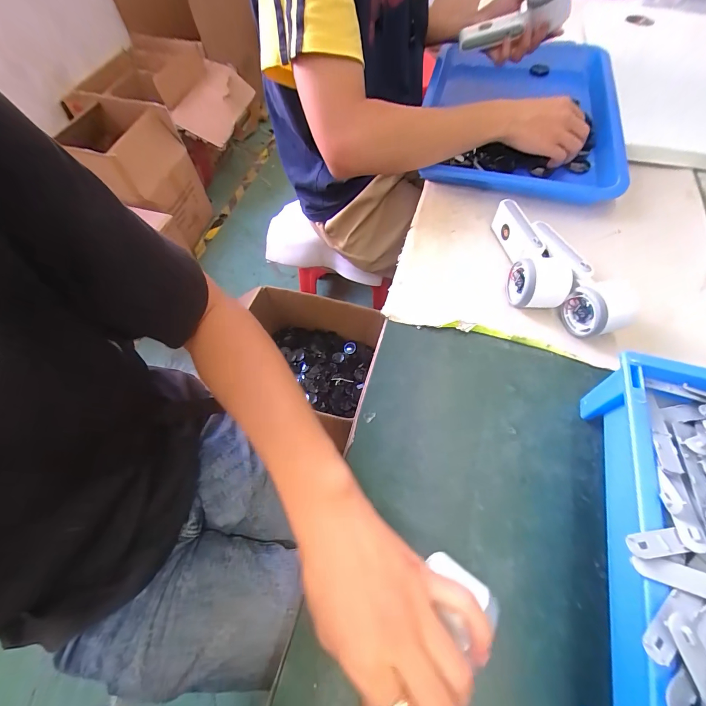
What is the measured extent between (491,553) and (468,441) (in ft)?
0.329

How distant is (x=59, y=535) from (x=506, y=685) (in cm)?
39.9

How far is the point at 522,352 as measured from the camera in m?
0.403

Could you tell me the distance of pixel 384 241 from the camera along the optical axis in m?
0.728

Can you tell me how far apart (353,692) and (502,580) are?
148mm

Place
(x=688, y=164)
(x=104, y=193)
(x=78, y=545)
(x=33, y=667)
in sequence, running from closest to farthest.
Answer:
(x=104, y=193), (x=78, y=545), (x=688, y=164), (x=33, y=667)

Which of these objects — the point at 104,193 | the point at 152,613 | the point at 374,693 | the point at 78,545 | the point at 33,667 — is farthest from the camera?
the point at 33,667

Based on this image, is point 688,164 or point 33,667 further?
point 33,667

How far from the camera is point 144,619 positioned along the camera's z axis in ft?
1.187

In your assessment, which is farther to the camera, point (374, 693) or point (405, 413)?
point (405, 413)

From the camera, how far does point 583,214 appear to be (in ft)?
1.609

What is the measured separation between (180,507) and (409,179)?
70.8 centimetres

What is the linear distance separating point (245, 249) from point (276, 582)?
1.315 metres

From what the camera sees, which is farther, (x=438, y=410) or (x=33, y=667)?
(x=33, y=667)

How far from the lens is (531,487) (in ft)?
1.095

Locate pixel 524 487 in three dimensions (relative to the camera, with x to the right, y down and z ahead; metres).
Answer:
(0.168, 0.132, 0.333)

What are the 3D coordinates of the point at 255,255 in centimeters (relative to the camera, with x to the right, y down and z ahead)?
(-40.8, -40.8, 142.2)

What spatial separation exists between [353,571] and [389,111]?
479 millimetres

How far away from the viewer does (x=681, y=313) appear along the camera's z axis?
422 mm

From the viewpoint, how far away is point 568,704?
25.7cm

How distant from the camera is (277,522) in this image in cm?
44.9

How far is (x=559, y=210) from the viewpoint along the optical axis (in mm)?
498

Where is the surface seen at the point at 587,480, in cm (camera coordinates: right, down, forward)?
(22.9, 12.5, 33.2)
